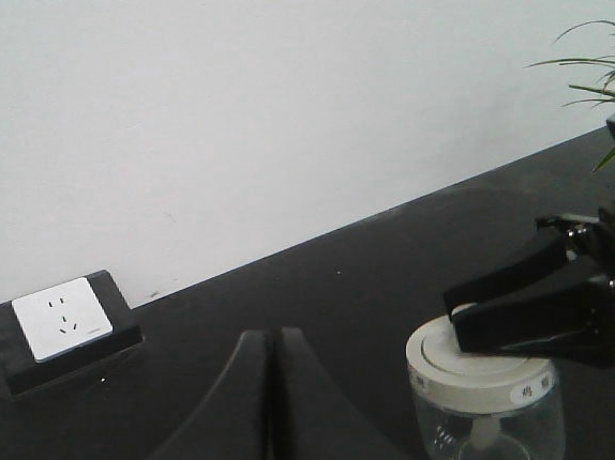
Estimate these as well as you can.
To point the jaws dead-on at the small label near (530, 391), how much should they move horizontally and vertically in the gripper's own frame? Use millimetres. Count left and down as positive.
(-139, 105)

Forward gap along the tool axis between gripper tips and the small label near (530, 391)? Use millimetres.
124

